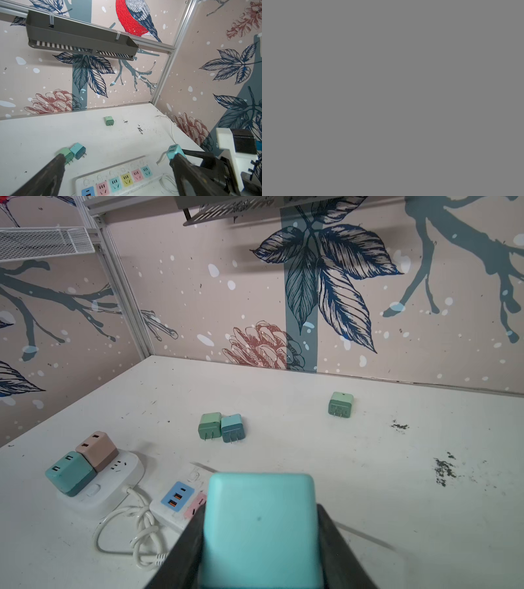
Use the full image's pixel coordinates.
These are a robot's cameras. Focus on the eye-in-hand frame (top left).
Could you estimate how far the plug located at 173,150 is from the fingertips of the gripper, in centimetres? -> 22.4
